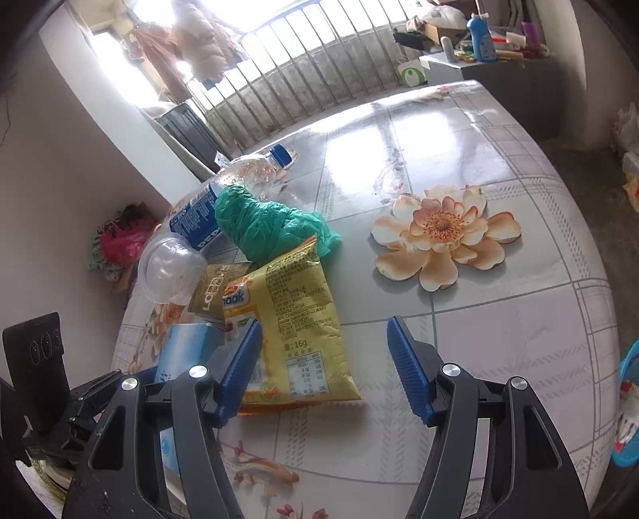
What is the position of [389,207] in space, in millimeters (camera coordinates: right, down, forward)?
(54, -48, 206)

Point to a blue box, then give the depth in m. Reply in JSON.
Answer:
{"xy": [185, 351], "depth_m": 0.163}

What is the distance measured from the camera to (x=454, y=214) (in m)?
0.170

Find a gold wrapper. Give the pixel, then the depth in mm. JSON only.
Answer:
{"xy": [209, 294], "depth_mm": 194}

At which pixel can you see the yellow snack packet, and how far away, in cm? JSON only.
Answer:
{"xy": [295, 319], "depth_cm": 14.6}

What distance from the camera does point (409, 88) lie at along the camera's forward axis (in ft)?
5.100

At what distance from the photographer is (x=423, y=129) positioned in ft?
0.821

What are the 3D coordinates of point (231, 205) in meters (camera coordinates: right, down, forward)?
(-0.078, -0.046, 0.182)

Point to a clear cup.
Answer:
[172, 270]

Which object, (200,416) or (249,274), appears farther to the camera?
(249,274)

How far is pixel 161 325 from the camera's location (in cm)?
27.0

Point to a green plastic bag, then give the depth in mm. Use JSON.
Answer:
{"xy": [267, 224], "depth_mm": 178}

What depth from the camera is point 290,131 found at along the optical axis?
1983 millimetres

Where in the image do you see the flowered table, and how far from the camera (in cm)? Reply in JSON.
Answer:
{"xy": [499, 339], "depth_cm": 11.0}

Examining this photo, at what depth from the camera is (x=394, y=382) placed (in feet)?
0.418

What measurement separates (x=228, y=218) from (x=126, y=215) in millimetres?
1279

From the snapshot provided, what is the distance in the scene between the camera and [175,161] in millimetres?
1078

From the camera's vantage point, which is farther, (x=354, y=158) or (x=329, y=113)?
(x=329, y=113)

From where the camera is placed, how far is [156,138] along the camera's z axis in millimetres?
943

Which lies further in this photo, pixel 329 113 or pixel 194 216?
pixel 329 113

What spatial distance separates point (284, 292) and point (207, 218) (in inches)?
6.85

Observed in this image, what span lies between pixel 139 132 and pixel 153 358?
3.979 ft

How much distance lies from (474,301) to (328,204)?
169 mm
